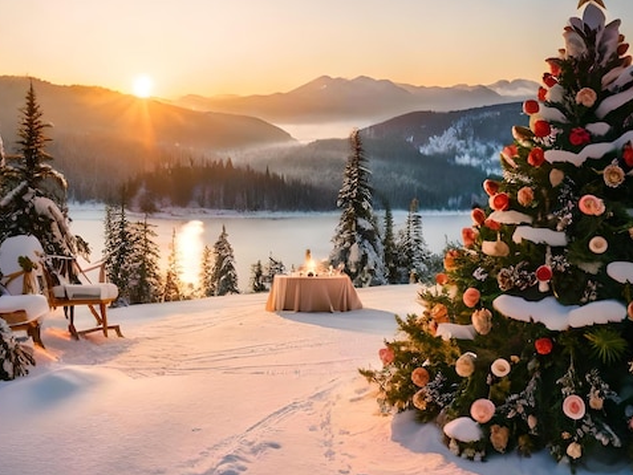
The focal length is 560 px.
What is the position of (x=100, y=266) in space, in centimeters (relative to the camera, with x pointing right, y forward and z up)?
(-354, 921, -47)

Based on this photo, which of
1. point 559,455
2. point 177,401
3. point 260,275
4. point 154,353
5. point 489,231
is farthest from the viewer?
point 260,275

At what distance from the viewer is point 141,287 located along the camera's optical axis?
32.2 meters

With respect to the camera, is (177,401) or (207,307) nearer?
(177,401)

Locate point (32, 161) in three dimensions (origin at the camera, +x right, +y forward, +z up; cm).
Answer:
(-767, 1511, 206)

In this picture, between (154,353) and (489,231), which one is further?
(154,353)

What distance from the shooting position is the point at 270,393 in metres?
5.36

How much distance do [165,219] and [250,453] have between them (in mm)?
69580

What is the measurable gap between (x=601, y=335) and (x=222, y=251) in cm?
3635

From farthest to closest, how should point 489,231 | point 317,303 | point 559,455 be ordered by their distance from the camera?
point 317,303 → point 489,231 → point 559,455

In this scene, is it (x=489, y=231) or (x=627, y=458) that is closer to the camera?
(x=627, y=458)

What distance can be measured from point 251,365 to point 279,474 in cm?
329

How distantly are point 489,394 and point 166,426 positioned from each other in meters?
2.36

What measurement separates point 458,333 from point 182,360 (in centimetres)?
428

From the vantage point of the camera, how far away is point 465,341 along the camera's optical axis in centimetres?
397

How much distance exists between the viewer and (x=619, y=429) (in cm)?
333

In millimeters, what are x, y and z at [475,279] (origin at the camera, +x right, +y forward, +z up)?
(1129, 4026, -296)

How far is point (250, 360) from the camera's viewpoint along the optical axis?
23.1 feet

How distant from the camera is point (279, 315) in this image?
11250 millimetres

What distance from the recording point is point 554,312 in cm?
343

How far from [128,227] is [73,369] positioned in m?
30.0

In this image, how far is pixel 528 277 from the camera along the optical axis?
3735 mm

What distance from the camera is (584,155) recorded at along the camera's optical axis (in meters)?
3.60
